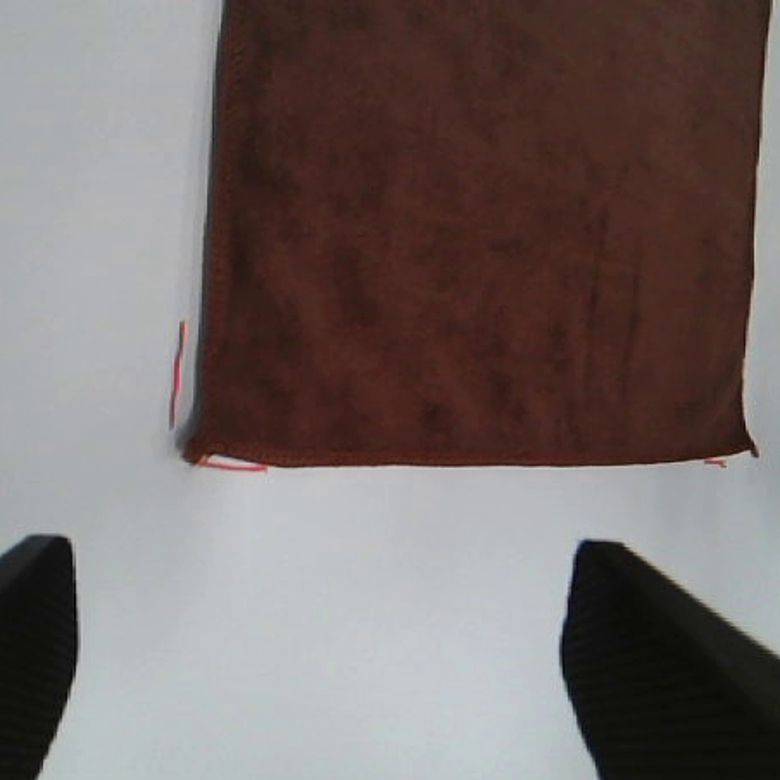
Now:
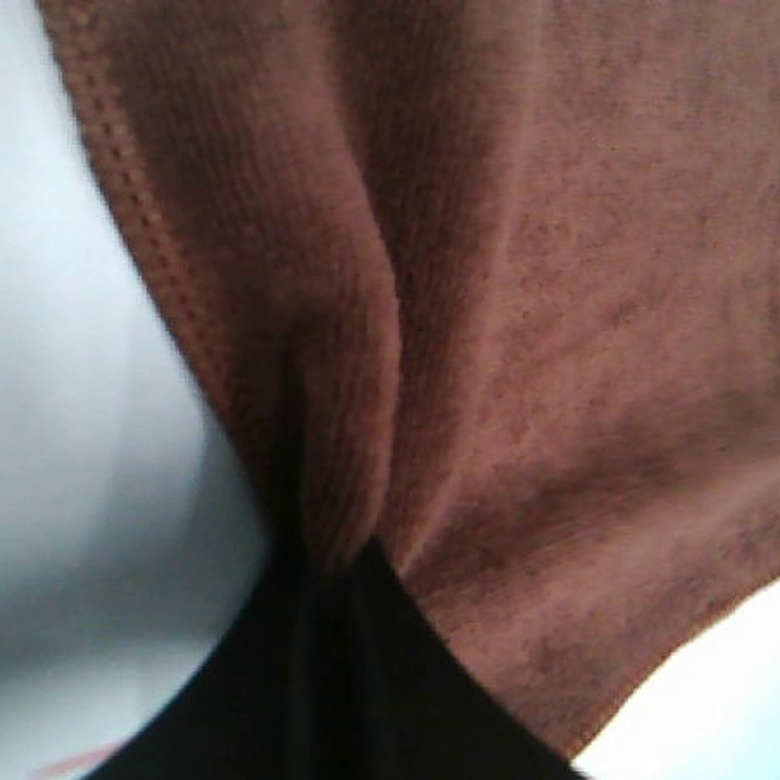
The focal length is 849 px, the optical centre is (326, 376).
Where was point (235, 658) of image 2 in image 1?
on the gripper
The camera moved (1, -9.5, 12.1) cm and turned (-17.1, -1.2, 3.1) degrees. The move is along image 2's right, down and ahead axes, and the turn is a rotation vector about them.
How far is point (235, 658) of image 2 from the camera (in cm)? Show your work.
Match in image 1: it moves with the camera, so can't triangulate
Depth by eye ≈ 8.5 cm
